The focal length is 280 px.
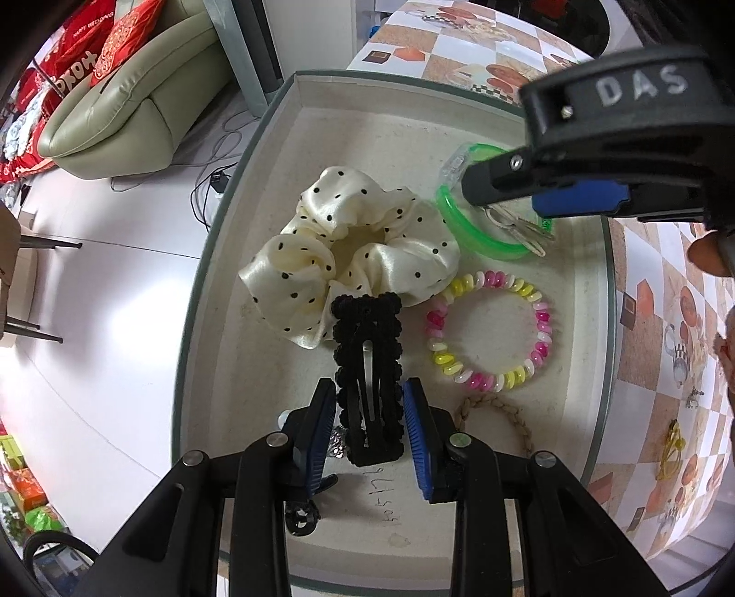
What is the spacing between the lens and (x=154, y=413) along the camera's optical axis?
672 millimetres

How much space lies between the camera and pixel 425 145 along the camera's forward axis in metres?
0.161

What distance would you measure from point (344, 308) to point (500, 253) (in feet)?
0.300

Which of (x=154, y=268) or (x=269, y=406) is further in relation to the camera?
(x=154, y=268)

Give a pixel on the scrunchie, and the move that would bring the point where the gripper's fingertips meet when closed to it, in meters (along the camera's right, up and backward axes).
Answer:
(348, 248), offset (-0.010, 0.064, 0.007)

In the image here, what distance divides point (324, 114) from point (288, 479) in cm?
21.2

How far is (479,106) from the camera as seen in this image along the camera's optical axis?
0.462ft

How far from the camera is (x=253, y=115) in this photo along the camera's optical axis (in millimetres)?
803

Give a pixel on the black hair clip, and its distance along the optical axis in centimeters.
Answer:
[367,377], 12.0 centimeters

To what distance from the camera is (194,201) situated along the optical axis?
760 mm

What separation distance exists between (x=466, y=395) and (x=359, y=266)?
0.082 metres

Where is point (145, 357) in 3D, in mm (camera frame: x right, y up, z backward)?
(-731, -143, -697)

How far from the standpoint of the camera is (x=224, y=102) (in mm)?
826

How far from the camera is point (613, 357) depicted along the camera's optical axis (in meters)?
0.110

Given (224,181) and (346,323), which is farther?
(224,181)

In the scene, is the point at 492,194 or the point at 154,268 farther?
the point at 154,268

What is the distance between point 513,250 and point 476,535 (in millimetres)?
136

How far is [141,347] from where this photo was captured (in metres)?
0.702

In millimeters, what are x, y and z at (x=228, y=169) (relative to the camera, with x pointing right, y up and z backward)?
(-481, 488, -780)
